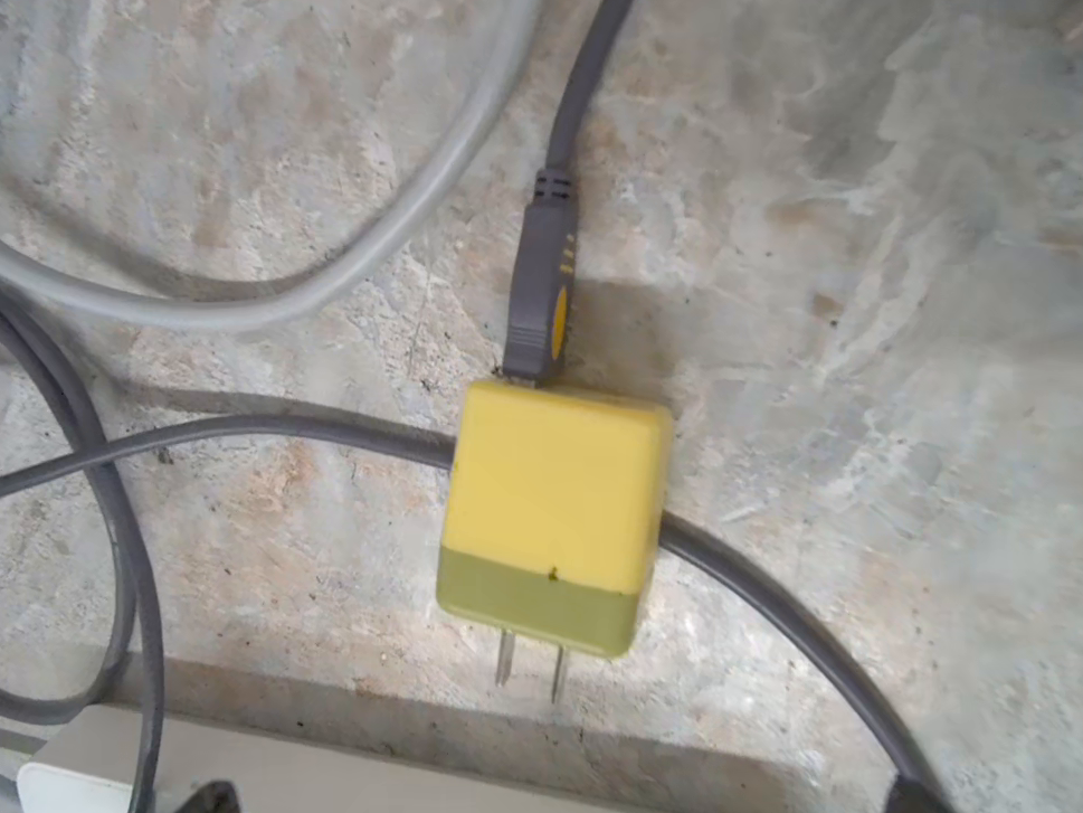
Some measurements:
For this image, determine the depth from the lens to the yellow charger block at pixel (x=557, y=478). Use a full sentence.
The depth of the yellow charger block at pixel (x=557, y=478) is 145 millimetres.
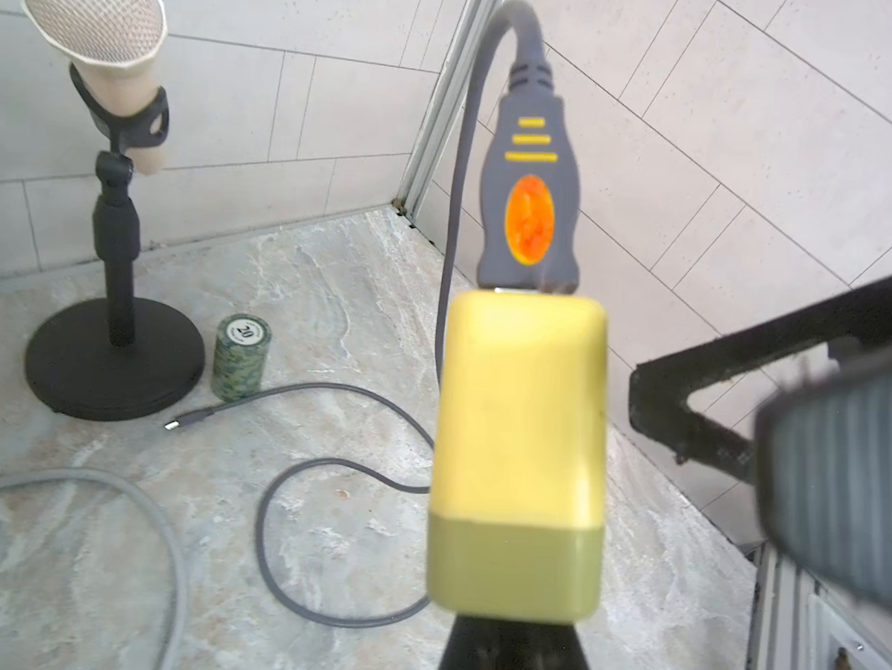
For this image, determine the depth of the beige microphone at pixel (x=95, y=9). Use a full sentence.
The depth of the beige microphone at pixel (x=95, y=9) is 187 millimetres.
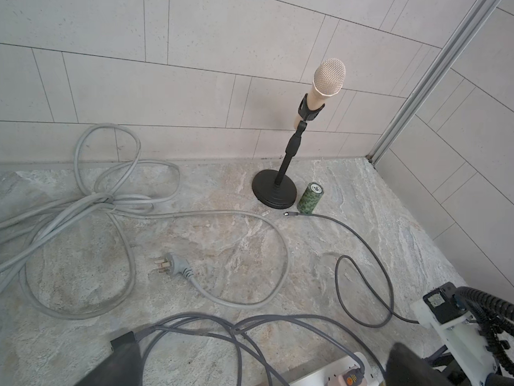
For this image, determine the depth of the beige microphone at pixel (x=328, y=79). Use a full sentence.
The depth of the beige microphone at pixel (x=328, y=79) is 391 millimetres.
